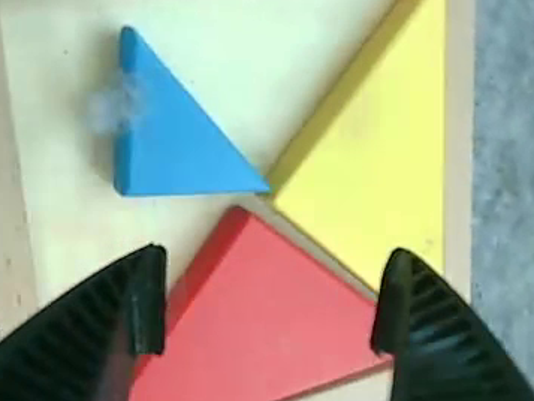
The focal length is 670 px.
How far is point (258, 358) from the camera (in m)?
0.156
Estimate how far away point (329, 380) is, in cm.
16.8
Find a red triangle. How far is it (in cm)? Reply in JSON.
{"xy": [265, 326], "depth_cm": 15.5}
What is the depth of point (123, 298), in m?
0.107
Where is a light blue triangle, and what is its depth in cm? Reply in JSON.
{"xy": [172, 150], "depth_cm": 13.7}
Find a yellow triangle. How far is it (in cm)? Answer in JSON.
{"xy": [355, 180], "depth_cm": 15.8}
